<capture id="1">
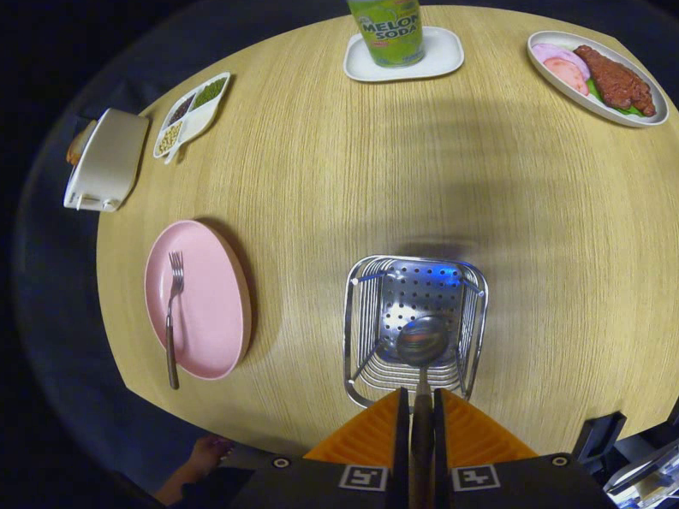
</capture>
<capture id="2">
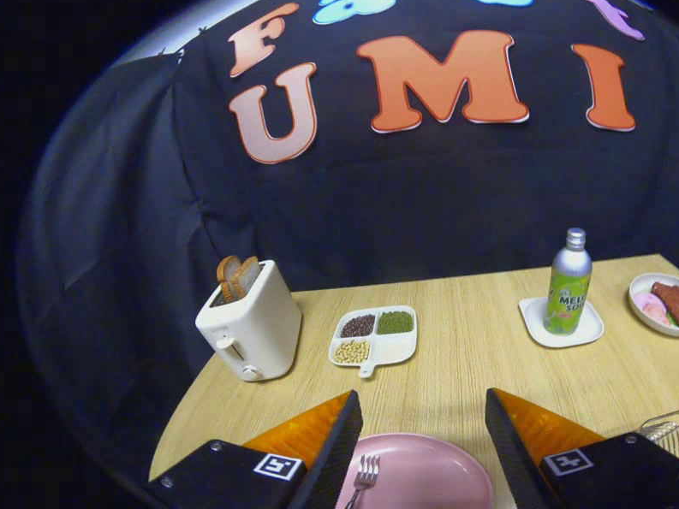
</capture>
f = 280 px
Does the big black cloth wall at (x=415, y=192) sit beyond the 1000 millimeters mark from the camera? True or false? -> False
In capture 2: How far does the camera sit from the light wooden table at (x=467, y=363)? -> 362 millimeters
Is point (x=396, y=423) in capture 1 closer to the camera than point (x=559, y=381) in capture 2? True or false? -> True
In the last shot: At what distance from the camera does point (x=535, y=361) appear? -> 308 millimeters
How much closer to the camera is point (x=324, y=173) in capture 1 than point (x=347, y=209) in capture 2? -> 475 millimeters
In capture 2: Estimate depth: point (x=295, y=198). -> 791 millimeters
